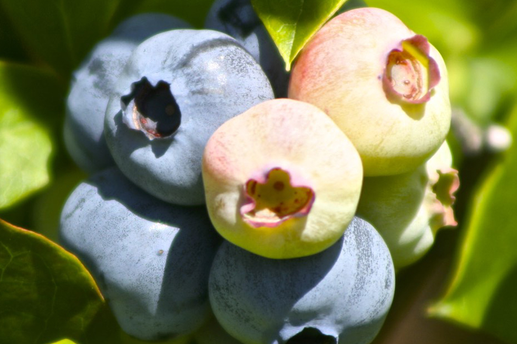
the ripe blue blueberry near <305, 297> observed depth:
8.6 cm
